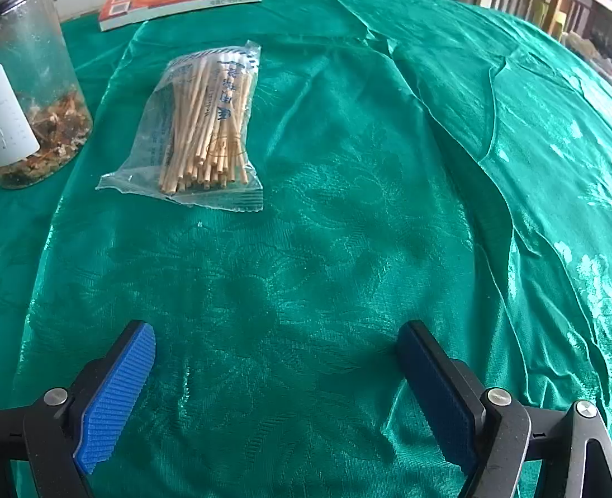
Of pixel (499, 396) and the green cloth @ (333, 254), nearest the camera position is pixel (499, 396).
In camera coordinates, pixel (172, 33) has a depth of 0.27 meters.
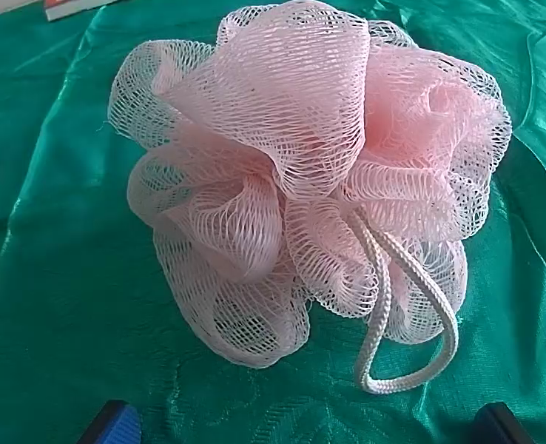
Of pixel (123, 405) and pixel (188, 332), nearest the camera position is pixel (123, 405).
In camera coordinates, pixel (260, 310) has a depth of 0.10 meters.
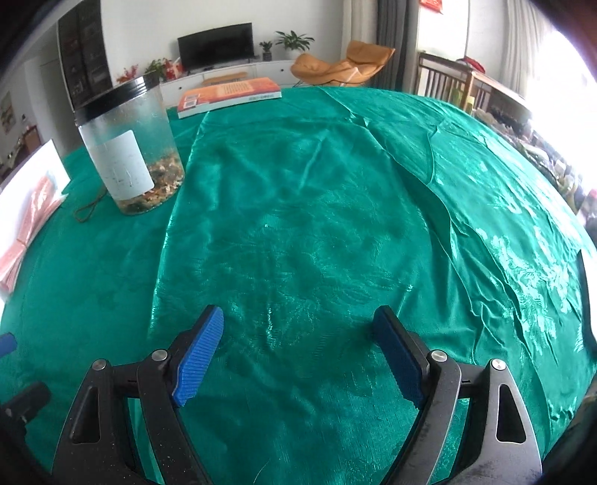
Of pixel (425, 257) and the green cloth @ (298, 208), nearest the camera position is pixel (425, 257).
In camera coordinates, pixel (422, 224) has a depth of 0.16 meters.
